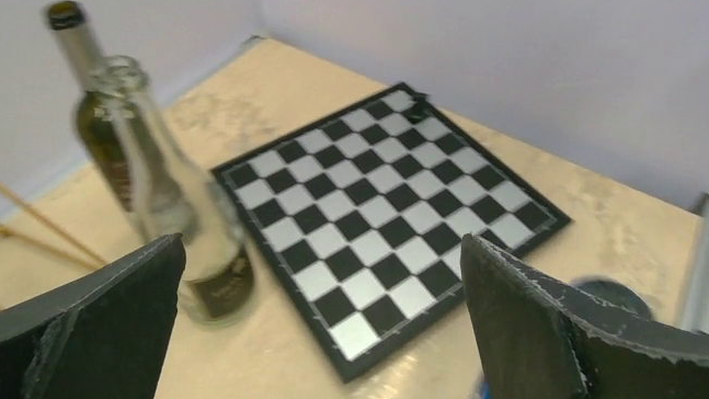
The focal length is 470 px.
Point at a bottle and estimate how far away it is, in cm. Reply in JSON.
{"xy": [218, 281], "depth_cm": 41.8}
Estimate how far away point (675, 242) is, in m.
0.539
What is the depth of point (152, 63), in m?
0.713
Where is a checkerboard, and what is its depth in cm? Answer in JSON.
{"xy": [364, 193], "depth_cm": 57.2}
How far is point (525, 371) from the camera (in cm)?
9.7
